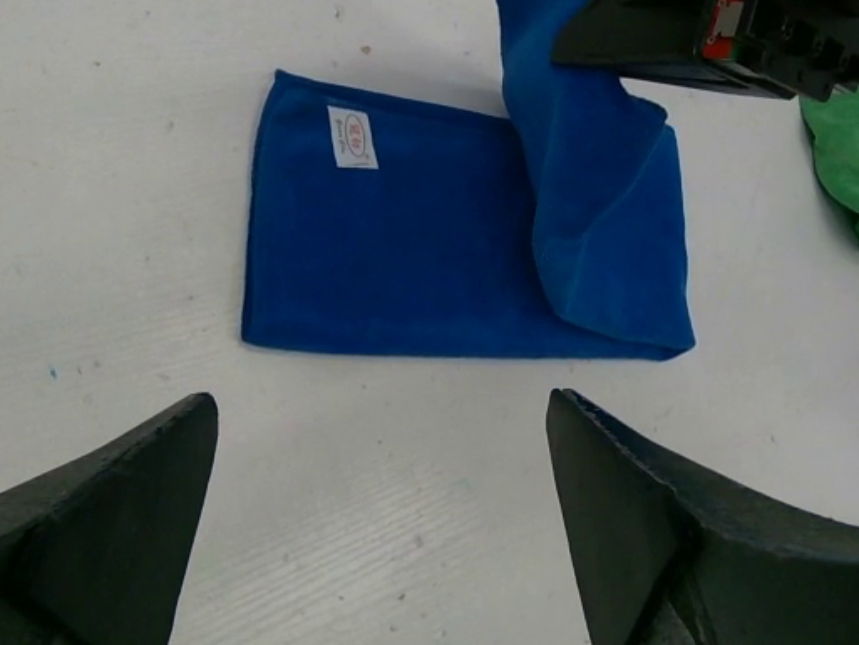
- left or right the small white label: left
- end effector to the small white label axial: 24 cm
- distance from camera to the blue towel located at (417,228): 38 cm
